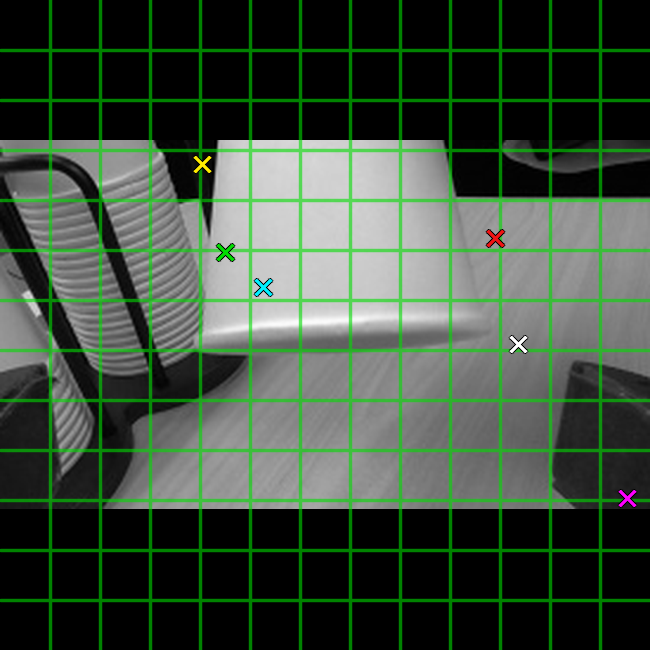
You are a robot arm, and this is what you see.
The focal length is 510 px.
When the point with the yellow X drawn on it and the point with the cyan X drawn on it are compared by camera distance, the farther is the point with the yellow X drawn on it.
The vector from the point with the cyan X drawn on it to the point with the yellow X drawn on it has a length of 16.6 centimetres.
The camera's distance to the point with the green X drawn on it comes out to 12.3 centimetres.
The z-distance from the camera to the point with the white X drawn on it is 26.6 centimetres.
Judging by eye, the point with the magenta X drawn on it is 7.7 centimetres from the camera.
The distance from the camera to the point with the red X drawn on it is 37.2 centimetres.
